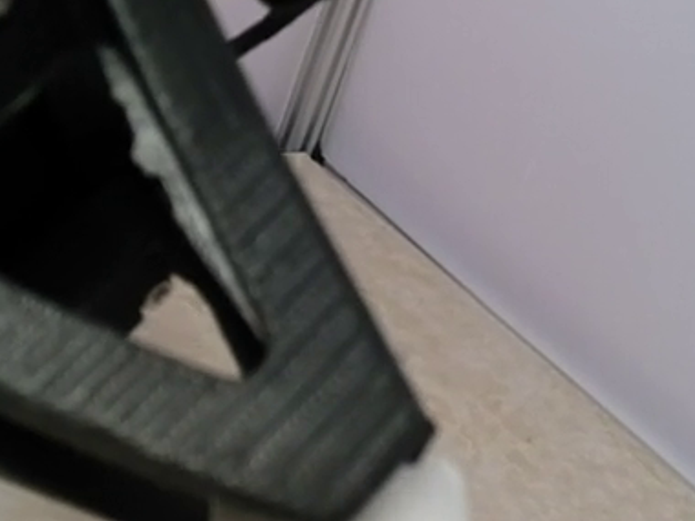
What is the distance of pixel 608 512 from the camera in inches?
23.27

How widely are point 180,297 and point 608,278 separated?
33.6 cm

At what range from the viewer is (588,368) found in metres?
0.747

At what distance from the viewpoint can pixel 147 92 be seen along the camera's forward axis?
90 mm

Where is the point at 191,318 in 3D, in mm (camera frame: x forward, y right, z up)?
(613, -104, -39)

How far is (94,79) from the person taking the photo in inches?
4.24

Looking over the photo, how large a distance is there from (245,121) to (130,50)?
0.014 m

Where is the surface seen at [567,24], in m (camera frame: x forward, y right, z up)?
(0.729, 0.177, 0.189)

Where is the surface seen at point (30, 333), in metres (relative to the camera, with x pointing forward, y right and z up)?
(0.080, -0.028, -0.006)

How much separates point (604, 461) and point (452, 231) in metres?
0.274

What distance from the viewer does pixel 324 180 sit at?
0.872 m

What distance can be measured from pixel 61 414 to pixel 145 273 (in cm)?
6.5

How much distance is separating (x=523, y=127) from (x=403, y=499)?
0.713 meters

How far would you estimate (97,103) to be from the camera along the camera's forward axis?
11.4 cm

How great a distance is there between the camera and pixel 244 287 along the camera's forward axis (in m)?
0.085

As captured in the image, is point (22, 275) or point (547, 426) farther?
point (547, 426)

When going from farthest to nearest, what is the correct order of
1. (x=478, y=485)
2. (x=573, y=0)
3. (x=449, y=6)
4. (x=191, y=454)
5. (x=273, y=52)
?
1. (x=273, y=52)
2. (x=449, y=6)
3. (x=573, y=0)
4. (x=478, y=485)
5. (x=191, y=454)

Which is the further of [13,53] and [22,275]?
[22,275]

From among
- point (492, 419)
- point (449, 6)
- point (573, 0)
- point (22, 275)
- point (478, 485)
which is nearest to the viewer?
point (22, 275)

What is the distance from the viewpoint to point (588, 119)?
725 millimetres

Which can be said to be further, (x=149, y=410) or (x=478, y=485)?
(x=478, y=485)

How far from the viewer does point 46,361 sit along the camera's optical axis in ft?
0.261

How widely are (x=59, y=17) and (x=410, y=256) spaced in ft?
2.325
